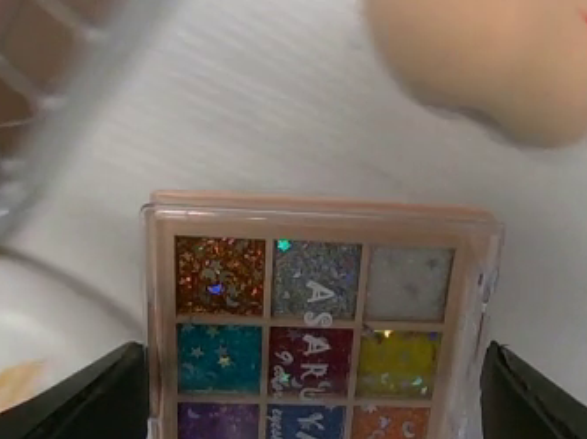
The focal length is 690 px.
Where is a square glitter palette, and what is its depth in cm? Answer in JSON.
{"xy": [317, 325], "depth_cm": 14.0}
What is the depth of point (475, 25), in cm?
13.3
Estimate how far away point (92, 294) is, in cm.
19.1
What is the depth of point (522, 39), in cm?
13.1
